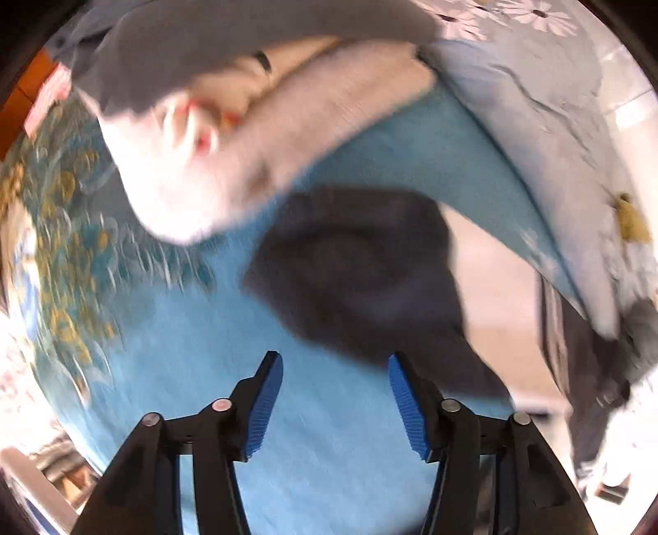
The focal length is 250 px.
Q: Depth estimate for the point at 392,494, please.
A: Approximately 18.6 cm.
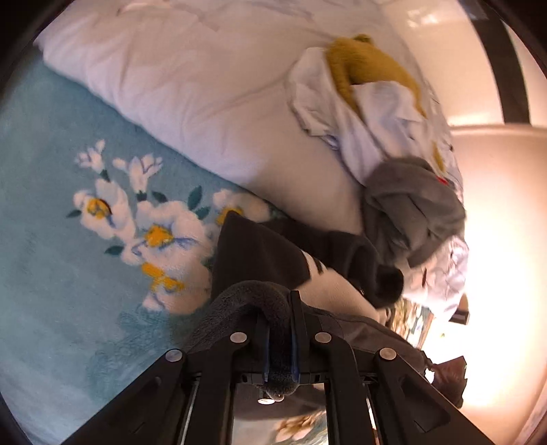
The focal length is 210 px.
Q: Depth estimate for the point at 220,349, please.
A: Approximately 6.7 cm.
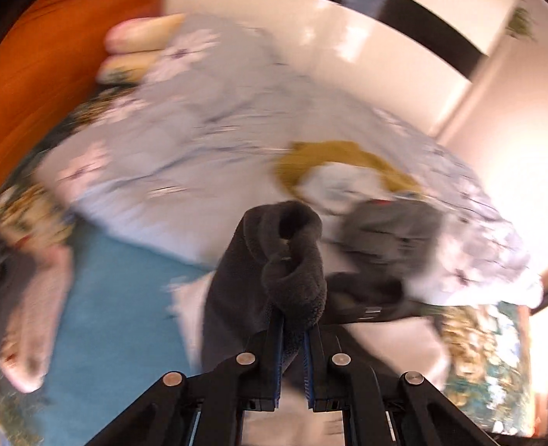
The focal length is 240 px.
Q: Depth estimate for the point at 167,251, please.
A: Approximately 37.7 cm.
